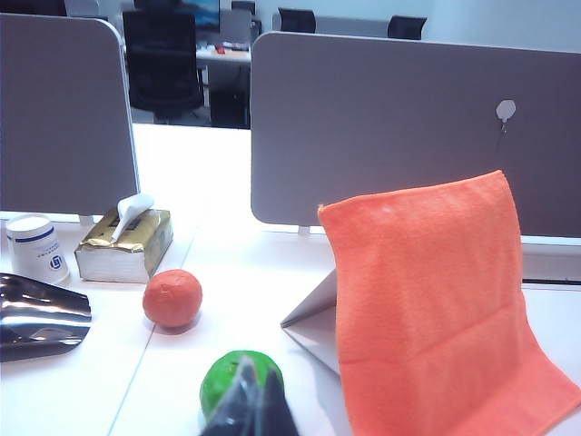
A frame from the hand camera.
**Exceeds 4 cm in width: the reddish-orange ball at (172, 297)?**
yes

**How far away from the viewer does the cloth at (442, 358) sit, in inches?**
about 15.5 in

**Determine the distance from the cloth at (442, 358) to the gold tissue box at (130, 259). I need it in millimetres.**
about 434 mm

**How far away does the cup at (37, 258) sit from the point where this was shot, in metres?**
about 0.559 m

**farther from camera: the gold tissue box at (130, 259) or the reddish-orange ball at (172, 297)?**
the gold tissue box

